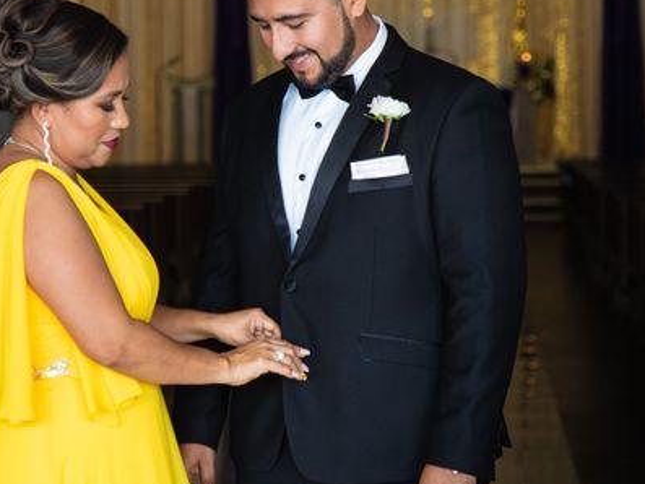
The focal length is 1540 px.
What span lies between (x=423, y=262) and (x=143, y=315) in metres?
0.49

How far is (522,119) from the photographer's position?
58.1ft

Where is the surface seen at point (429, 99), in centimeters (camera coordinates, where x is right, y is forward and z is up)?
(17, 250, 23)

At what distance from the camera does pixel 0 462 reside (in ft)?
8.11

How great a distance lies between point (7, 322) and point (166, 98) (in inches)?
636

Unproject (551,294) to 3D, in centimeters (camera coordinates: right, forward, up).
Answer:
(155, 1043, -36)

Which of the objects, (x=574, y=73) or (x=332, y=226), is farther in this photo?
(x=574, y=73)

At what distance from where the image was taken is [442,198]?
243cm

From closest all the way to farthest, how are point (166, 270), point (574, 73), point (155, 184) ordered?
point (166, 270)
point (155, 184)
point (574, 73)

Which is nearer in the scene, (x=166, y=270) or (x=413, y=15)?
(x=166, y=270)

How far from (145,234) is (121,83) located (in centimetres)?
603

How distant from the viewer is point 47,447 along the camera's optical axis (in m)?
2.48

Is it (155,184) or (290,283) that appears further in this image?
(155,184)

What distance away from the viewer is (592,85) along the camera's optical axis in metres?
18.1

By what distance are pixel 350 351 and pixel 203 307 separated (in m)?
0.34

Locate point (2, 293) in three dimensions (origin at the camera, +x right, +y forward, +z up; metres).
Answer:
(-0.50, 2.43, -0.08)

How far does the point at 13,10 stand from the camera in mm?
2419

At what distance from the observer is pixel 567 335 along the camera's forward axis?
874cm

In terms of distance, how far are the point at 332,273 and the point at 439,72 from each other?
38 cm

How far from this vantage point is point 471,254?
94.6 inches

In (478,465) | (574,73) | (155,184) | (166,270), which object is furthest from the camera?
(574,73)

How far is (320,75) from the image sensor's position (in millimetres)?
2475

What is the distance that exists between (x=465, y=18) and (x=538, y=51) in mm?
967
